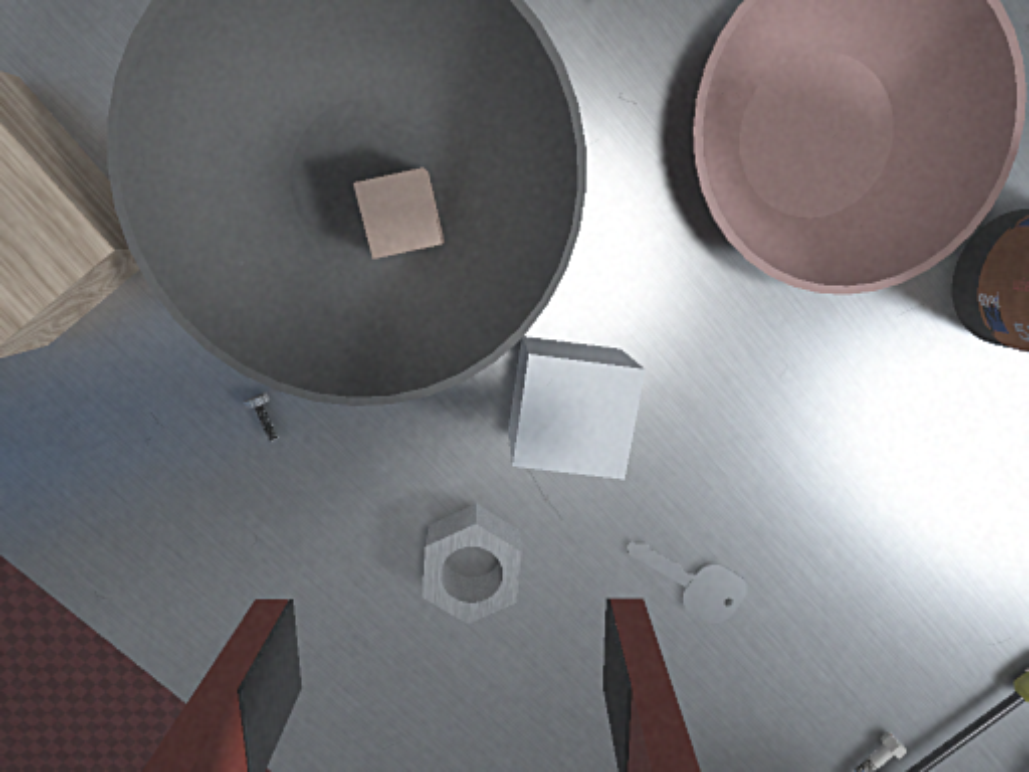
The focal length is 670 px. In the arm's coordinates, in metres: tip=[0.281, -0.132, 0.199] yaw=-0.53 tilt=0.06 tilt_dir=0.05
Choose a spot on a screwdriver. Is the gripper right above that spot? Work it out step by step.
Screwdriver: pixel (977, 726)
Where the gripper would land: (469, 387)
Offset right in the image ≈ 0.234 m
Offset up in the image ≈ -0.163 m
Image right, in the arm's axes = (cos(yaw), sin(yaw)) = (cos(-0.53), sin(-0.53)) = (0.863, -0.506)
Image up, in the arm's axes = (-sin(yaw), cos(yaw)) = (0.506, 0.863)
Move = offset right × image right + offset up × image up = 0.234 × (0.863, -0.506) + (-0.163) × (0.506, 0.863) = (0.119, -0.259) m
New position = tip + move = (0.281, -0.132) + (0.119, -0.259) = (0.400, -0.391) m
Length of the move = √(0.119² + (-0.259)²) = 0.285 m
Lined up (within 0.02 m)? 0.285 ≥ 0.02, so no
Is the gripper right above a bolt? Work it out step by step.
Bolt: pixel (262, 415)
Where the gripper would land: (469, 387)
Offset right in the image ≈ -0.082 m
Offset up in the image ≈ -0.009 m
Image right, in the arm's axes = (cos(yaw), sin(yaw)) = (cos(-0.53), sin(-0.53)) = (0.863, -0.506)
Image up, in the arm's axes = (-sin(yaw), cos(yaw)) = (0.506, 0.863)
Move = offset right × image right + offset up × image up = -0.082 × (0.863, -0.506) + (-0.009) × (0.506, 0.863) = (-0.075, 0.034) m
New position = tip + move = (0.281, -0.132) + (-0.075, 0.034) = (0.206, -0.098) m
Length of the move = √((-0.075)² + 0.034²) = 0.082 m
Lined up (within 0.02 m)? 0.082 ≥ 0.02, so no
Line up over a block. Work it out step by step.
Block: pixel (573, 407)
Where the gripper would land: (469, 387)
Offset right in the image ≈ 0.037 m
Offset up in the image ≈ 0.003 m
Image right, in the arm's axes = (cos(yaw), sin(yaw)) = (cos(-0.53), sin(-0.53)) = (0.863, -0.506)
Image up, in the arm's axes = (-sin(yaw), cos(yaw)) = (0.506, 0.863)
Move = offset right × image right + offset up × image up = 0.037 × (0.863, -0.506) + 0.003 × (0.506, 0.863) = (0.033, -0.016) m
New position = tip + move = (0.281, -0.132) + (0.033, -0.016) = (0.314, -0.148) m
Length of the move = √(0.033² + (-0.016)²) = 0.037 m
Lined up to begin with (within 0.02 m)? 0.037 ≥ 0.02, so no
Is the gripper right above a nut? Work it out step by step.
Nut: pixel (471, 590)
Where the gripper would land: (469, 387)
Offset right in the image ≈ 0.000 m
Offset up in the image ≈ -0.085 m
Image right, in the arm's axes = (cos(yaw), sin(yaw)) = (cos(-0.53), sin(-0.53)) = (0.863, -0.506)
Image up, in the arm's axes = (-sin(yaw), cos(yaw)) = (0.506, 0.863)
Move = offset right × image right + offset up × image up = 0.000 × (0.863, -0.506) + (-0.085) × (0.506, 0.863) = (-0.043, -0.073) m
New position = tip + move = (0.281, -0.132) + (-0.043, -0.073) = (0.238, -0.205) m
Length of the move = √((-0.043)² + (-0.073)²) = 0.085 m
Lined up (within 0.02 m)? 0.085 ≥ 0.02, so no
